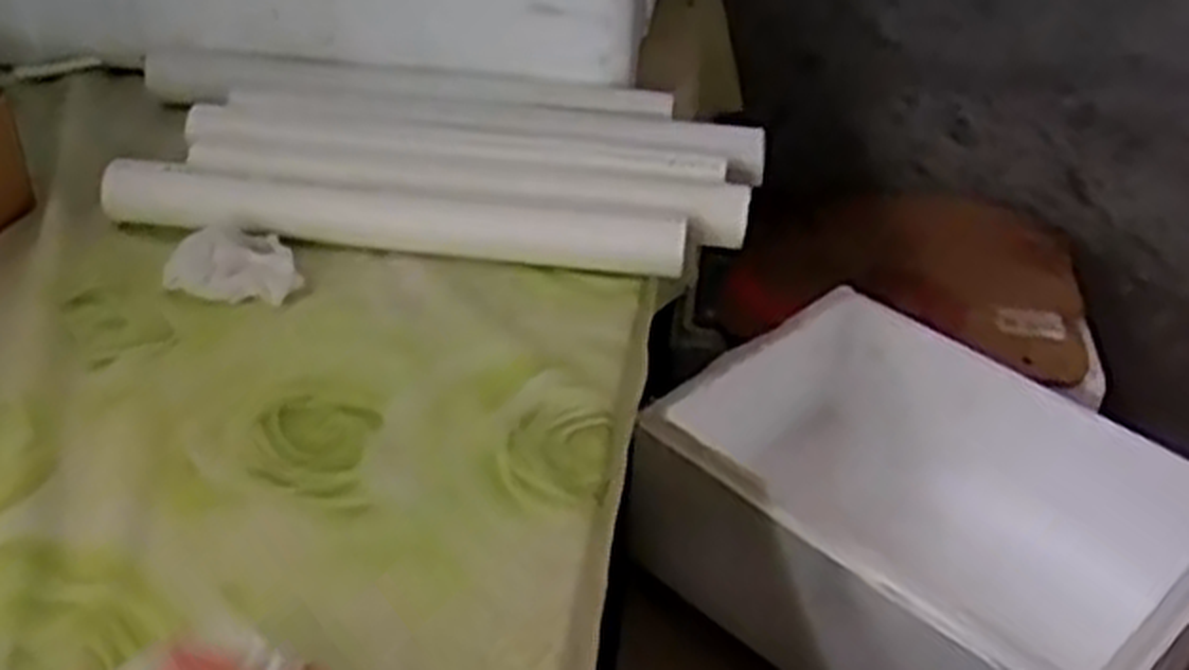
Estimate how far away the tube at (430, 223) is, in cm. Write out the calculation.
Endpoints: (101, 189), (684, 249)
Physical size ~ 35.3 cm
Apparent size = sqrt((684 - 101)**2 + (249 - 189)**2) = 586 px
Focal length ~ 1220 px
Depth = focal length * physical size / apparent size = 1220 * 35.3 / 586 = 73.5 cm
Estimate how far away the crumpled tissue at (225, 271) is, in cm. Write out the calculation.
Endpoints: (166, 262), (304, 282)
Physical size ~ 8.1 cm
Apparent size = sqrt((304 - 166)**2 + (282 - 262)**2) = 139 px
Depth = focal length * physical size / apparent size = 1220 * 8.1 / 139 = 71.1 cm
